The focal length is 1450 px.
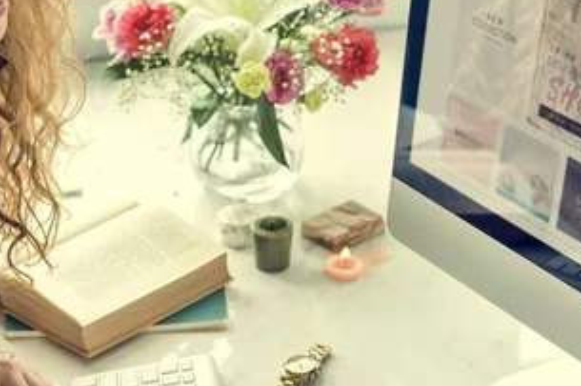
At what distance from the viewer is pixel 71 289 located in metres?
1.58

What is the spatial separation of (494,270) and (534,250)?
0.22ft

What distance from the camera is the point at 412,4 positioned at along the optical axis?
1.44 m

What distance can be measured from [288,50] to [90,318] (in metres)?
0.39

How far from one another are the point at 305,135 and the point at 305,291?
38 centimetres

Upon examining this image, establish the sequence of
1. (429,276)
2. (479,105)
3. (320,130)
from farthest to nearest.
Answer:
(320,130)
(429,276)
(479,105)

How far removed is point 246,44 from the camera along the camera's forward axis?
1.63 metres

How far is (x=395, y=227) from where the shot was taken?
5.05 feet

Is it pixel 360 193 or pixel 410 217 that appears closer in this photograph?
pixel 410 217

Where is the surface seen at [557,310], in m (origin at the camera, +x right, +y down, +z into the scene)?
(0.25, 0.11, 1.36)

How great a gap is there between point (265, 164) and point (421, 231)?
344 millimetres

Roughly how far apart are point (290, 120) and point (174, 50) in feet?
0.94

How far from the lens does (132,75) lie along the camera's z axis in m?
1.69

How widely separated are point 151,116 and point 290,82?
17.8 inches

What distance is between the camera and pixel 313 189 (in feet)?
6.03

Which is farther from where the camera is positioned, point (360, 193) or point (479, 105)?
point (360, 193)

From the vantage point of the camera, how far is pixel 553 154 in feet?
4.32

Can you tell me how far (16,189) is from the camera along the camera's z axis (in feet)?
5.08

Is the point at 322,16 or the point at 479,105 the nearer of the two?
the point at 479,105

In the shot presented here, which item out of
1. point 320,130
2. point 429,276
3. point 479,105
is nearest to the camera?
point 479,105

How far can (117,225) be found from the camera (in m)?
1.70

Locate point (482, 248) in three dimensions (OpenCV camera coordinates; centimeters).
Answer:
(19, 5, 143)

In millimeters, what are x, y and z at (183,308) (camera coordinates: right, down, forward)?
(-118, 129, 1606)
